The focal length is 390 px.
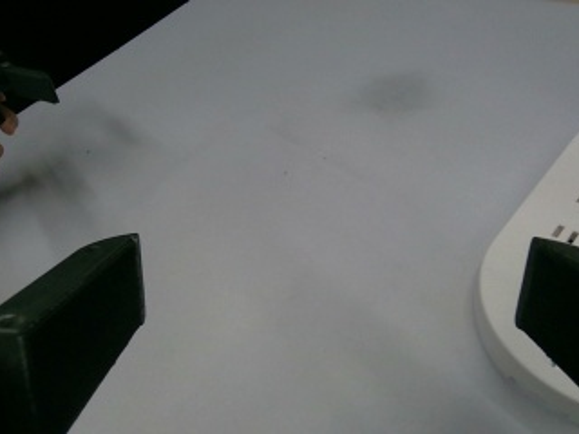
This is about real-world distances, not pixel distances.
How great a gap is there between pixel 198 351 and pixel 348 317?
0.303 feet

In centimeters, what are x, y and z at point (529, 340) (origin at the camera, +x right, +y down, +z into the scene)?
(9.8, 5.1, 15.9)

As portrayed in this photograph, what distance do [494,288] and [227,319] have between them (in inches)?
5.90

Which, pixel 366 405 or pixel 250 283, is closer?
pixel 366 405

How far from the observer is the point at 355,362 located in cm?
20.4

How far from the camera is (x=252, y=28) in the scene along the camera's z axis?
46.4 cm

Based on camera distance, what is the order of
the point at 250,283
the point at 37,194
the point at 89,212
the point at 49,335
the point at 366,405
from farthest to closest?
the point at 37,194
the point at 89,212
the point at 250,283
the point at 366,405
the point at 49,335

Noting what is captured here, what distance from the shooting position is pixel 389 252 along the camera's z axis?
0.776ft

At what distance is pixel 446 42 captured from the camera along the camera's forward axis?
339mm

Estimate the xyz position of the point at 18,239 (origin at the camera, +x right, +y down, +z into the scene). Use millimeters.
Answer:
(-246, 21, 355)

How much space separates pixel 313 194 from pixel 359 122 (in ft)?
0.250

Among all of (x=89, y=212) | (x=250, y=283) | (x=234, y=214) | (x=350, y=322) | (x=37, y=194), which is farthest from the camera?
(x=37, y=194)

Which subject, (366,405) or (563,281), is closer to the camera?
(563,281)

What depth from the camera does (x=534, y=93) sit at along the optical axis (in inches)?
10.87

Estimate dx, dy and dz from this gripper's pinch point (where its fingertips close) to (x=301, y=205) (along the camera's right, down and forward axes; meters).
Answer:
(0.000, -0.015, 0.167)

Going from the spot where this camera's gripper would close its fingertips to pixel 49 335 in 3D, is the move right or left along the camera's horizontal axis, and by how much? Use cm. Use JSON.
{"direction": "left", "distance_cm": 4.5}

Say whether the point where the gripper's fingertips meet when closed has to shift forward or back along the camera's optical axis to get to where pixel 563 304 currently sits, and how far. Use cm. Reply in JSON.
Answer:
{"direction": "back", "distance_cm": 3.4}

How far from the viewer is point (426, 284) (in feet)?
0.714

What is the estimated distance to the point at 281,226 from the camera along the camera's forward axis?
0.273 m

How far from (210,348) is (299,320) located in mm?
56

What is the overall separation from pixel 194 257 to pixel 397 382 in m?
0.158

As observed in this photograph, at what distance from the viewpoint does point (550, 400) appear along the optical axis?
0.512 feet

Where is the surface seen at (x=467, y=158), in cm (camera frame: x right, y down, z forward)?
(11.8, -3.9, 26.0)

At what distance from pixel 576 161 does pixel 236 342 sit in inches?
8.25

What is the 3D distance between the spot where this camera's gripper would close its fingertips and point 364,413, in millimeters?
120

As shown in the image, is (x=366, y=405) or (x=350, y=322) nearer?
(x=366, y=405)

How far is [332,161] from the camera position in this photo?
29.5 centimetres
